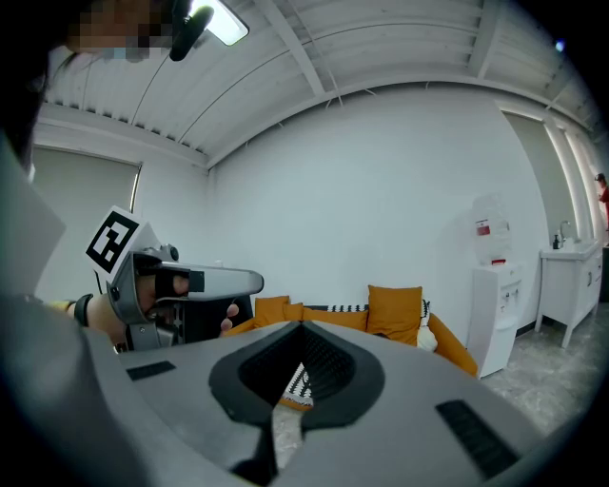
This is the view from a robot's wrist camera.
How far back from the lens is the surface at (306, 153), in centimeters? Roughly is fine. 130 centimeters, roughly.
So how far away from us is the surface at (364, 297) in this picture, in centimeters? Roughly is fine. Estimated at 105 centimeters.
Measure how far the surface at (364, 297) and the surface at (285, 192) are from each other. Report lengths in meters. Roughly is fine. Roughly 1.20 meters.
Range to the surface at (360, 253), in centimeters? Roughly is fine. The camera is 109 centimeters from the surface at (360, 253).
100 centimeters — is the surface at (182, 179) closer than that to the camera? no
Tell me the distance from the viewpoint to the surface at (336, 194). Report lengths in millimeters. Around 1176 millimeters.
